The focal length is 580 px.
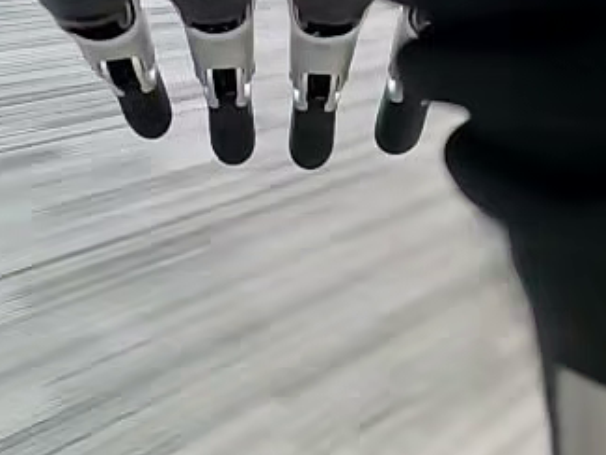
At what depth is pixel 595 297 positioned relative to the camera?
7.2 cm

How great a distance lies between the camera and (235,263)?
64.9 cm

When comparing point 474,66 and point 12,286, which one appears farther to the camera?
point 12,286

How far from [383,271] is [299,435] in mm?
228

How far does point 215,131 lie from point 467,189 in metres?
0.138

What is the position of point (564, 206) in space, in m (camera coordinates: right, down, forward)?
(0.029, -0.002, 0.066)

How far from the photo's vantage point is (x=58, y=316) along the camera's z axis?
0.548 m

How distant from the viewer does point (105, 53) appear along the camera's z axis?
0.147 meters

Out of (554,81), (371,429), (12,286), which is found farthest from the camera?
(371,429)

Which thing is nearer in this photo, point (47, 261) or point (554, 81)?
point (554, 81)

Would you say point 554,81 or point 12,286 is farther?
point 12,286

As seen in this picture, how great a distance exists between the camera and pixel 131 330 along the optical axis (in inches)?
22.93

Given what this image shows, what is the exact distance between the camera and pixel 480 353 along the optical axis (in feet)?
2.806

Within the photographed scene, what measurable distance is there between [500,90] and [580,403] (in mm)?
48

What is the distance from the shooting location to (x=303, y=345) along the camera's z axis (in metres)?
0.683

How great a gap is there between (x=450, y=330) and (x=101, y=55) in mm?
746

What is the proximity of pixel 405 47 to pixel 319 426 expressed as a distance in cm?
65.9

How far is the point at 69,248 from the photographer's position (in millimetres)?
557

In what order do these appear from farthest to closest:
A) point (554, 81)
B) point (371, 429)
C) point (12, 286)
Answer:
point (371, 429) > point (12, 286) > point (554, 81)

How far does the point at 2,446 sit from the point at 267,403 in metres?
0.266

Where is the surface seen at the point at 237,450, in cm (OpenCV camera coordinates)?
(-7.1, 24.0, 62.8)

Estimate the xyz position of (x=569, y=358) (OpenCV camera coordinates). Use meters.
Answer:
(0.037, 0.018, 0.083)

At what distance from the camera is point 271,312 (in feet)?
2.186
